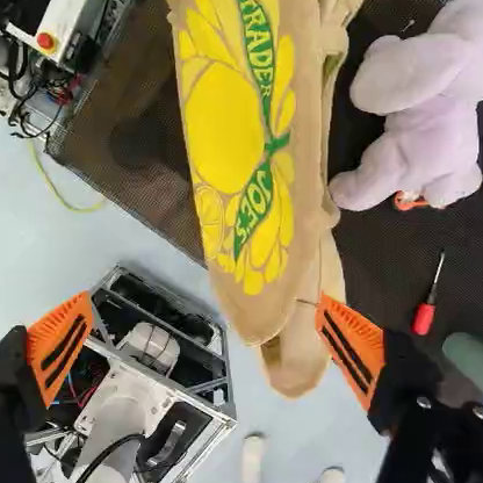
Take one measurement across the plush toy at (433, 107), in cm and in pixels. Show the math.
Physical size: about 17.7 cm
Opposite edges: (360, 68), (478, 131)
Apparent size = sqrt((478 - 360)^2 + (131 - 68)^2) = 134 px
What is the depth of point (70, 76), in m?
0.71
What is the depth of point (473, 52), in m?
0.30
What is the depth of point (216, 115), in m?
0.39
